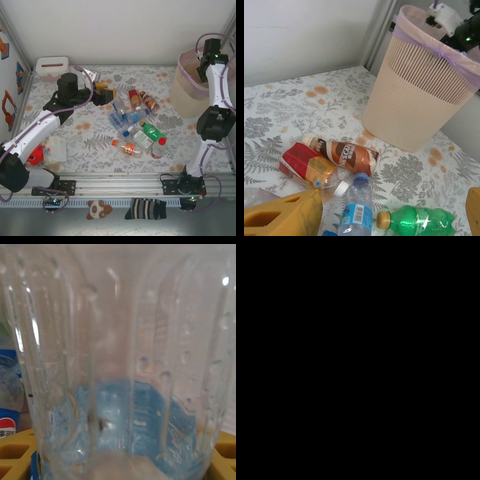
Based on this wrist cam shot, is the green bottle @ (x=419, y=221) left of where the TCP is now? Format: JSON -> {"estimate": false}
Based on this wrist cam shot, is the brown coffee bottle @ (x=346, y=157) left of where the TCP is now? Format: JSON -> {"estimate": true}
What's the remaining forward stroke to the brown coffee bottle @ (x=346, y=157) in centimeters? Format: JSON -> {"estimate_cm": 27.4}
What's the forward offset of the green bottle @ (x=419, y=221) from the fingertips along the tool axis in centimeters? Format: JSON -> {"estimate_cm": 18.8}
Estimate the vertical offset, in the gripper's frame, from the end-effector axis to the green bottle @ (x=419, y=221). (in centimeters) Format: JSON Use signs: + is down. -> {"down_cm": 25.0}
